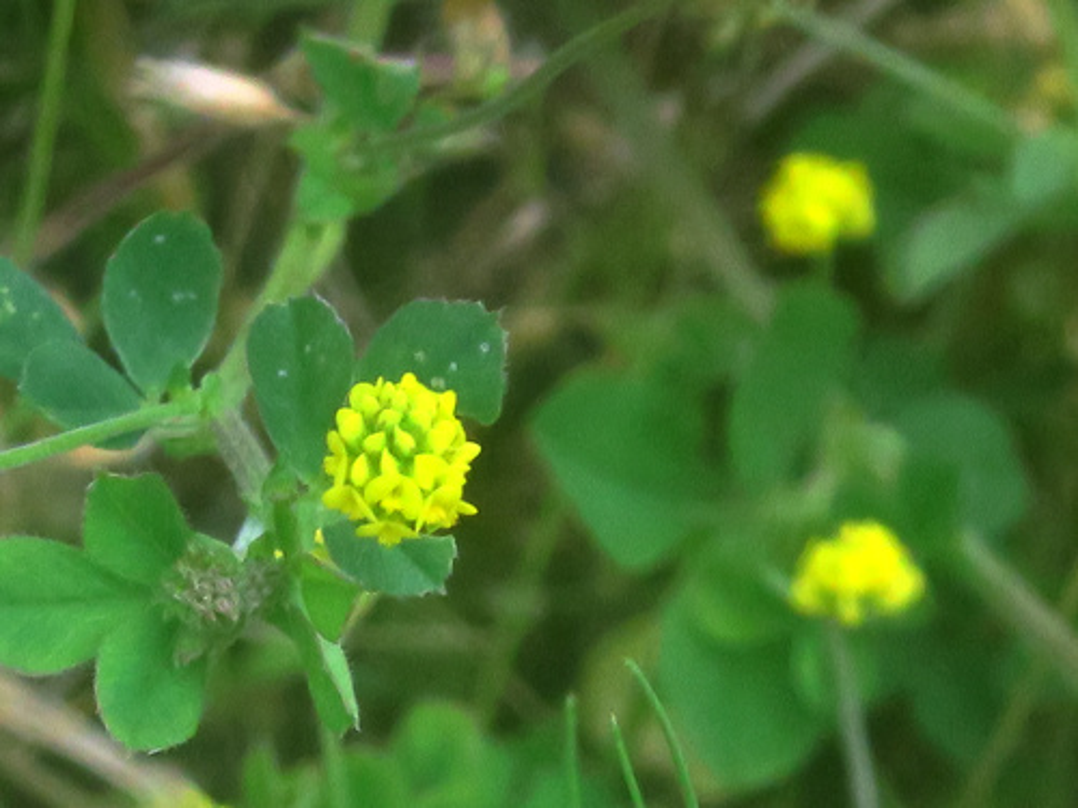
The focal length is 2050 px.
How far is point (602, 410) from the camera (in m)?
0.098
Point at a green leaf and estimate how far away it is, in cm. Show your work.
Pixel: (790, 382)
Opposite edges: (749, 485), (828, 289)
Size in pixels = √((828 - 749)² + (485 - 289)²) = 211 px
Physical size ≈ 1.0 cm
Depth = focal length × physical size / size in pixels = 2050 × 1.0 / 211 = 9.7 cm
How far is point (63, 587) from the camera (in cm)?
6.6
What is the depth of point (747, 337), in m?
0.099
